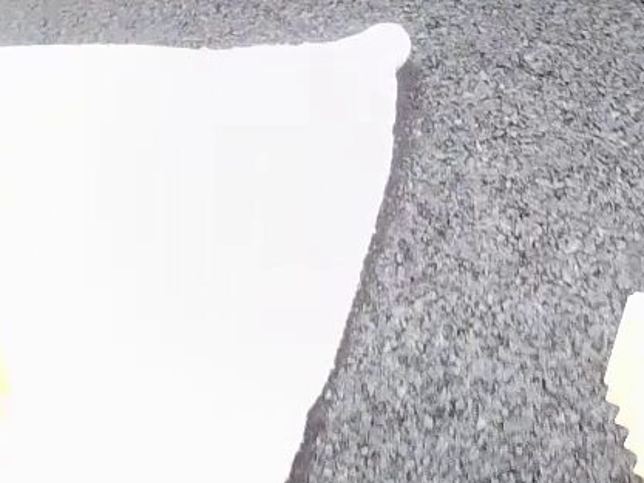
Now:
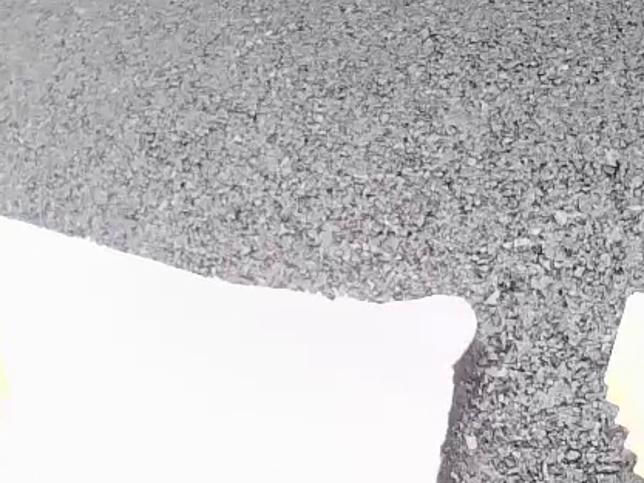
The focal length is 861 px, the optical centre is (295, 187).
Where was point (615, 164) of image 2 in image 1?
out of view
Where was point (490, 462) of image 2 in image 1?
[432, 143]
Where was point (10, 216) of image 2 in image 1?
[25, 48]
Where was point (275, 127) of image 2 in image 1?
out of view
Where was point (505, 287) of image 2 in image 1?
[431, 25]
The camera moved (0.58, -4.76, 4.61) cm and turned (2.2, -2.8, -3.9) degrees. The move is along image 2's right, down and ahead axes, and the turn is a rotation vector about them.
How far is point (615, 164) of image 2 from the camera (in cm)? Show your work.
Match in image 1: out of view, so can't triangulate
Depth ≈ 16.0 cm
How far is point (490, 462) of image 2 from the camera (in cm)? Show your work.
Match in image 1: (432, 143)
Lens distortion: too large to triangulate
Depth ≈ 13.7 cm
